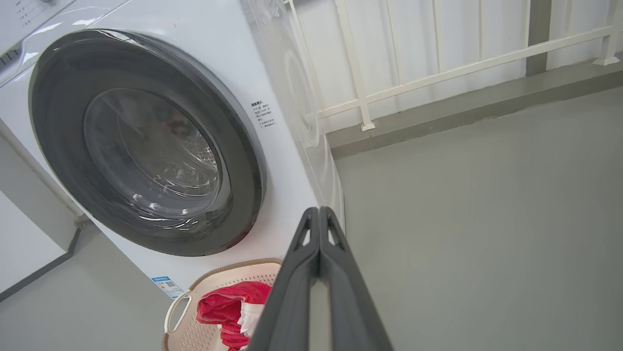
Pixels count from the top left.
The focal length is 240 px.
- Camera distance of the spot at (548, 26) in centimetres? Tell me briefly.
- Roughly 114.7 cm from the viewpoint.
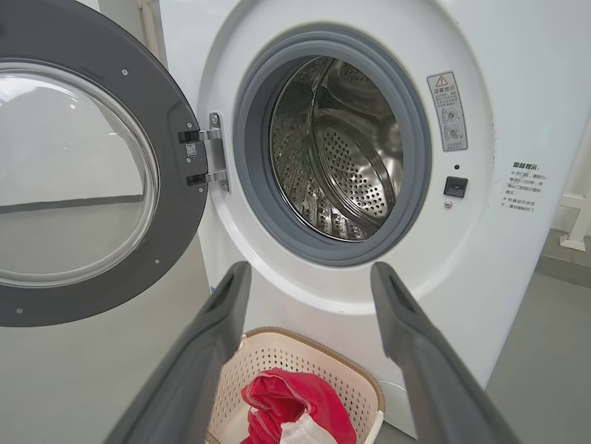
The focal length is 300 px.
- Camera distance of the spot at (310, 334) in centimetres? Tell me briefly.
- Roughly 57.5 cm from the viewpoint.
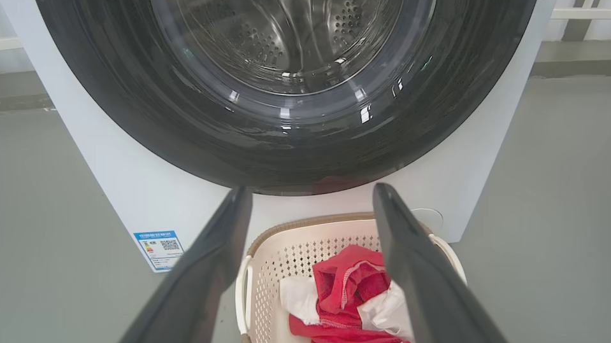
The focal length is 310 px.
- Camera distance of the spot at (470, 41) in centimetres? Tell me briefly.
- Roughly 33.5 cm from the viewpoint.
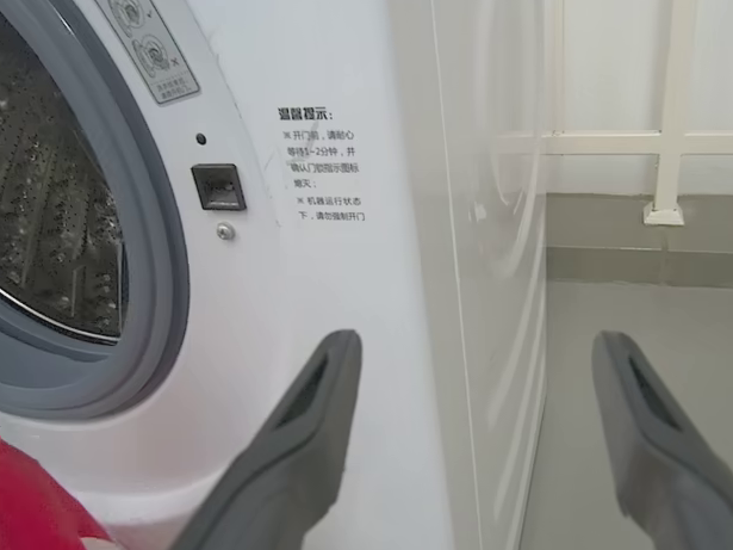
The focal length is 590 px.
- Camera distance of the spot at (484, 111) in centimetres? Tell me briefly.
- Roughly 34.3 cm from the viewpoint.
